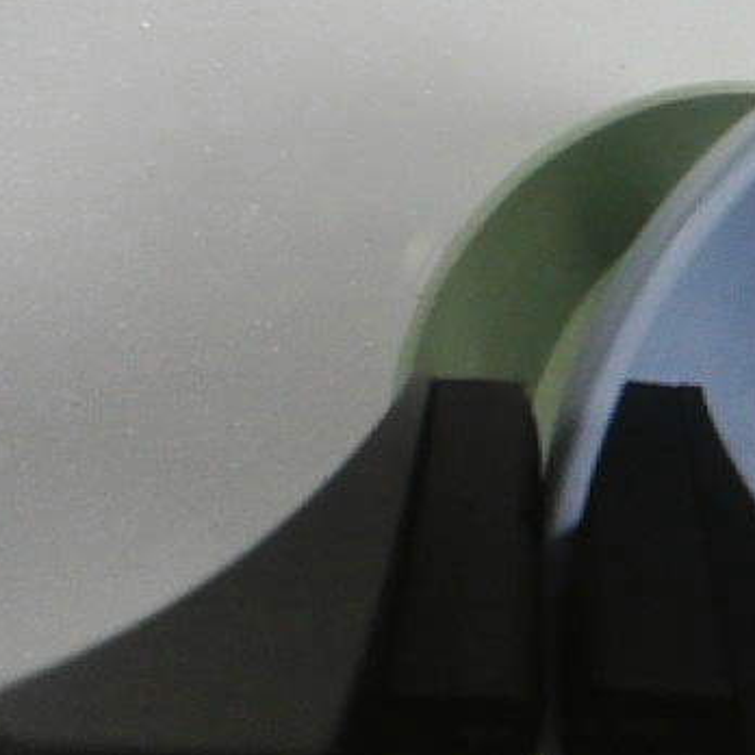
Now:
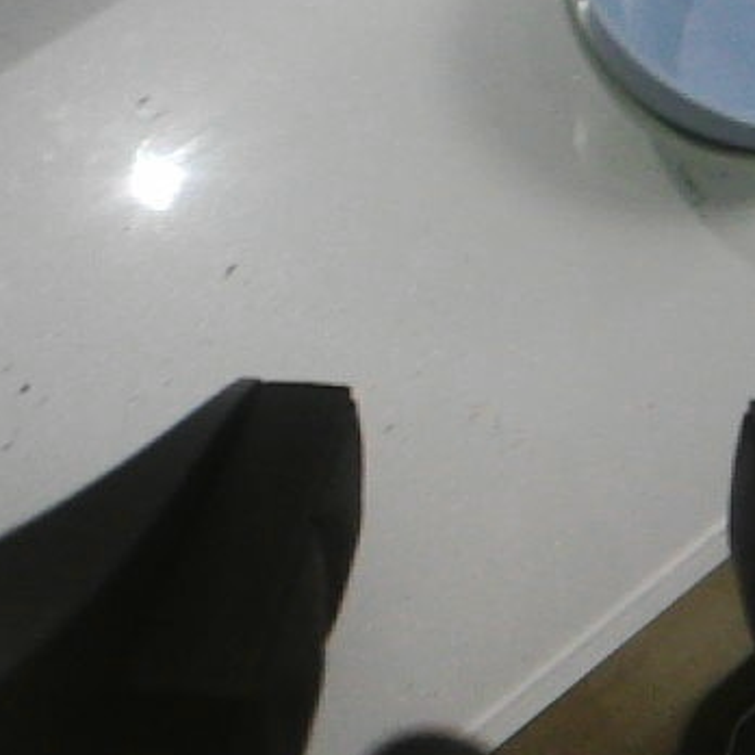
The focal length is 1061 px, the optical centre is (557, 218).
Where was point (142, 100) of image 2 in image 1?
out of view
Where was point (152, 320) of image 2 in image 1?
out of view
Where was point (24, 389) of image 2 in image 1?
out of view
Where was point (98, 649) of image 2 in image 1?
on the gripper
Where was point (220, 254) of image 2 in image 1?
out of view
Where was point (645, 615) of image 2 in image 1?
out of view
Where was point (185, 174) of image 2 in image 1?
out of view
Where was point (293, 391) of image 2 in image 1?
on the gripper
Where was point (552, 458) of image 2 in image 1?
out of view
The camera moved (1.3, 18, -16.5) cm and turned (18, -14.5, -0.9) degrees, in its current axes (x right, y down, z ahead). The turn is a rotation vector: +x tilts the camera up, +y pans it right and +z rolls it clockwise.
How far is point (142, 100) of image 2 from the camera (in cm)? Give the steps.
Match in image 1: out of view, so can't triangulate
Depth by eye ≈ 39.0 cm
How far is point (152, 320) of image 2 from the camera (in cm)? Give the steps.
Match in image 1: out of view, so can't triangulate
Depth by eye ≈ 36.3 cm
